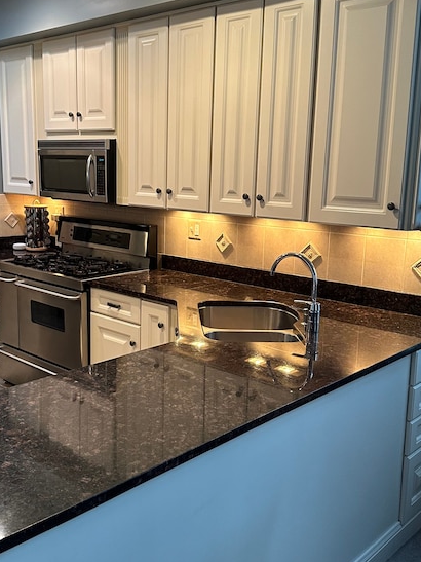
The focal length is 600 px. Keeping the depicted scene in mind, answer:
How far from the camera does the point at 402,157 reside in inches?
91.9

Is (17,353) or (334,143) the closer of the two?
(334,143)

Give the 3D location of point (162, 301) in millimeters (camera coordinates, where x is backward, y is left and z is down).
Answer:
(-2915, 235, 100)

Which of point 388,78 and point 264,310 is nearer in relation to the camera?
point 388,78

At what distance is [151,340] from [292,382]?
4.20 feet

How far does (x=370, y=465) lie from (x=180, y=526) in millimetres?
1018

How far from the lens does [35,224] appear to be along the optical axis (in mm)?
4165

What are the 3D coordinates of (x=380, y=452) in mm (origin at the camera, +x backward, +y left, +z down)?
(-2288, -630, 638)

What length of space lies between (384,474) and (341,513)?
0.32m

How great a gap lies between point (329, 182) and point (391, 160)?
286 millimetres

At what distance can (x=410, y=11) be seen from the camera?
223cm

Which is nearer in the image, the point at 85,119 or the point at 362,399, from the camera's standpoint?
the point at 362,399

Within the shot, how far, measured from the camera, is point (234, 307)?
9.53 ft

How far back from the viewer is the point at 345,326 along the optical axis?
8.28ft

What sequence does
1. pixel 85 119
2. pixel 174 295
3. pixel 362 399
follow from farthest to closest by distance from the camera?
pixel 85 119
pixel 174 295
pixel 362 399

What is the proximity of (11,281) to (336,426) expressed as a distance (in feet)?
8.00

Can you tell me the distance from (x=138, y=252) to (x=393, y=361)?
76.8 inches

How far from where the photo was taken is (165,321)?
2.92 m

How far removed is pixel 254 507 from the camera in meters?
1.70

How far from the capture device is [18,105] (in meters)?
4.05

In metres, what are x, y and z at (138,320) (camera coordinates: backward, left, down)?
(-3.07, 0.37, 0.20)

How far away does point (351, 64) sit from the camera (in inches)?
94.9

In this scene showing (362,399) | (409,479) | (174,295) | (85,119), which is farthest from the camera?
(85,119)
